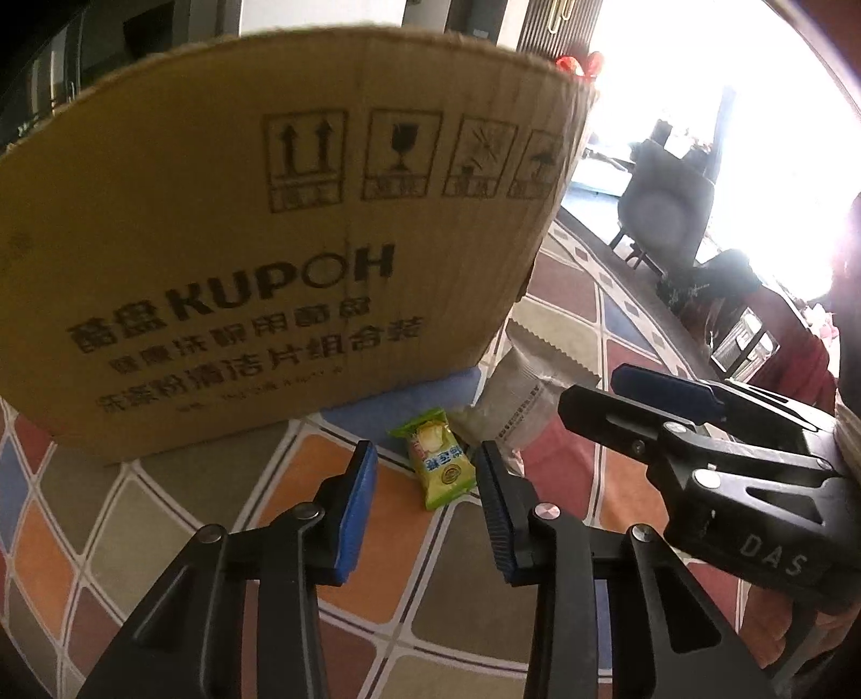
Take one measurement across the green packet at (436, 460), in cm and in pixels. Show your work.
True span ≈ 3.6 cm
Opposite edges: (415, 418), (455, 498)
Span in pixels = sqrt((455 - 415)^2 + (498 - 418)^2) = 89 px
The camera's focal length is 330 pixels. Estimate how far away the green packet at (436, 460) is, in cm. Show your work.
Distance = focal length * true span / span in pixels = 330 * 3.6 / 89 = 13.3 cm
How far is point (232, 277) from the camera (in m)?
0.066
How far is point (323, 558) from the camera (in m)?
0.063
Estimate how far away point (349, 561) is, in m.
0.069
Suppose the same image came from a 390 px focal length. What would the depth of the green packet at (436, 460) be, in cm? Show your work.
Distance = focal length * true span / span in pixels = 390 * 3.6 / 89 = 15.8 cm
